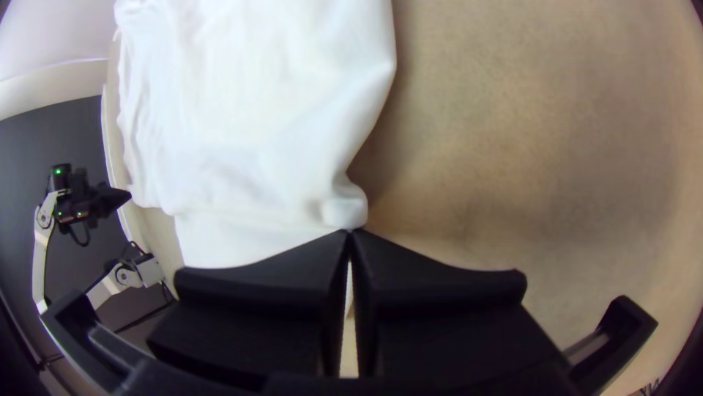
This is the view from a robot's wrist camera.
Operator: Between point 269,185 and point 289,89, how far is it, in centimetres? Format: JSON
Robot: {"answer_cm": 5.4}
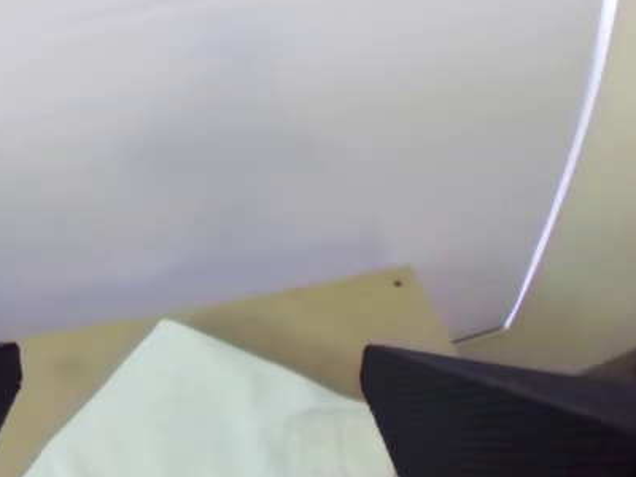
Operator: Between point 94,186 and point 143,3, how far is it, in centimetres? Format: JSON
Robot: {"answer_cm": 18.9}
